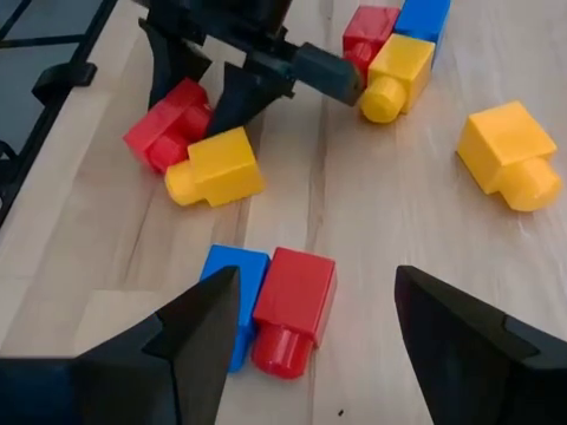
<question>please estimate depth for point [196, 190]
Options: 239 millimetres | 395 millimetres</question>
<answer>239 millimetres</answer>
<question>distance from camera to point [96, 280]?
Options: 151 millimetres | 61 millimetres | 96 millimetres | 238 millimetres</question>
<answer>238 millimetres</answer>
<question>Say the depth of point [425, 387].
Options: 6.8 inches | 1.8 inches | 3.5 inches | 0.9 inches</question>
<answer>3.5 inches</answer>
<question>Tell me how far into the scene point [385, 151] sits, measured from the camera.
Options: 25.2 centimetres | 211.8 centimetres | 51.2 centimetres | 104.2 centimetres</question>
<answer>25.2 centimetres</answer>
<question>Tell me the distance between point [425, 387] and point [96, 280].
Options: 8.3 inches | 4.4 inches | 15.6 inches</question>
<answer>8.3 inches</answer>
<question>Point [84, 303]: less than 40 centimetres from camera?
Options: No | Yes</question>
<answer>Yes</answer>
